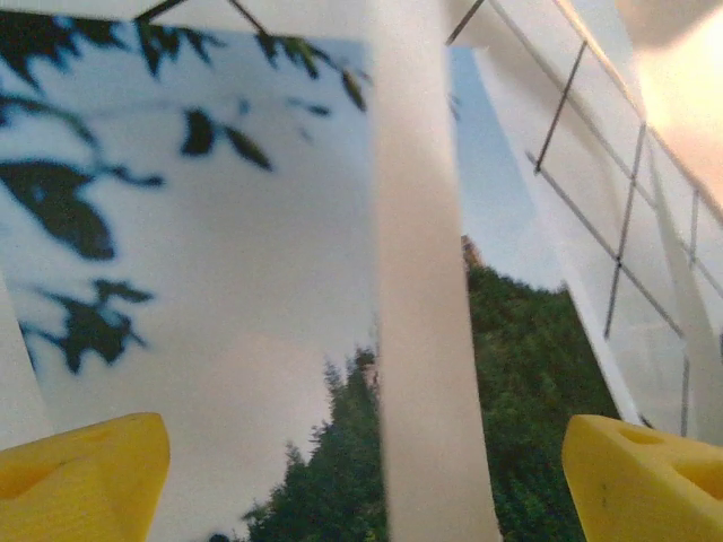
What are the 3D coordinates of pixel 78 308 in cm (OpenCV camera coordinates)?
(-8.4, 1.1, 13.3)

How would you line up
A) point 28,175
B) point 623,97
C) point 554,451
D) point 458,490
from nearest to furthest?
point 28,175 < point 458,490 < point 554,451 < point 623,97

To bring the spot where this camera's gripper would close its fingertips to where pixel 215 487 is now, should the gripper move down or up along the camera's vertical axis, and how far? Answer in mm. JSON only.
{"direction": "down", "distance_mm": 34}

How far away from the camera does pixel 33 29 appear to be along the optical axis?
0.15 meters

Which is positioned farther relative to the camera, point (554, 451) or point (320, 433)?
point (554, 451)

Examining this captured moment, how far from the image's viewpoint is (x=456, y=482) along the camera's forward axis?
0.19 meters

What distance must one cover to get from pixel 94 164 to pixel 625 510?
16.9cm

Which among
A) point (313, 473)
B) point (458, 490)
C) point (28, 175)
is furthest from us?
point (458, 490)

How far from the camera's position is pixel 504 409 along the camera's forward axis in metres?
0.22

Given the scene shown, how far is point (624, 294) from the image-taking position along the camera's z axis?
0.32 metres

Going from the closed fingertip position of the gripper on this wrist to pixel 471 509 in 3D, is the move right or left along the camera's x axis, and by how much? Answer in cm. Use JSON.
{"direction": "right", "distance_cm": 4.7}

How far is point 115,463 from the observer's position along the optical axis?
75 millimetres

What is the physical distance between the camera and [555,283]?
274 millimetres

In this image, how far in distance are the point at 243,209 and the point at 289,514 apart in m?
0.11

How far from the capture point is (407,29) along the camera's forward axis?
10.35 inches

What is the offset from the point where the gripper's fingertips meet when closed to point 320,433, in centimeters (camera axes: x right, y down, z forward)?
(-1.6, 2.5, 7.1)

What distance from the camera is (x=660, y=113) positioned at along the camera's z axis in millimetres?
428

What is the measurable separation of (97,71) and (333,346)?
131 millimetres

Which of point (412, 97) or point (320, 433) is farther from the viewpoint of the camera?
point (412, 97)

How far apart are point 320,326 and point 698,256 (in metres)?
0.41

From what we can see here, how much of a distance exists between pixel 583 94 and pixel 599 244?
0.14 meters

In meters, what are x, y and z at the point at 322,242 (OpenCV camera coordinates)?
(-0.015, -0.013, 0.188)

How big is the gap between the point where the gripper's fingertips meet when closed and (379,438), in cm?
8.9

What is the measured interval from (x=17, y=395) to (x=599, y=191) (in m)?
0.37

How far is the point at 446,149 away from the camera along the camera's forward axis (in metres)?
0.25

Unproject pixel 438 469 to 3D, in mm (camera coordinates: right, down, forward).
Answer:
(34, 83, 188)

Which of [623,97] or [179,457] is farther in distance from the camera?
[623,97]
